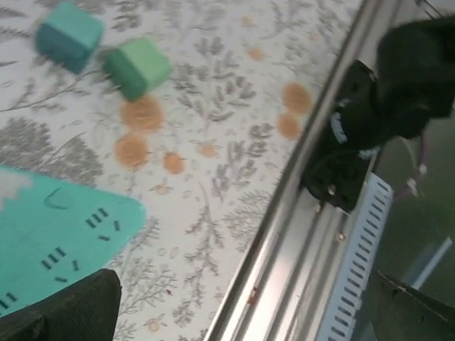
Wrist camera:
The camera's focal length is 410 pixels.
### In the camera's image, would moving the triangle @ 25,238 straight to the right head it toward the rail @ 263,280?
Yes

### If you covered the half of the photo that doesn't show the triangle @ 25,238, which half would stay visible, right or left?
Left

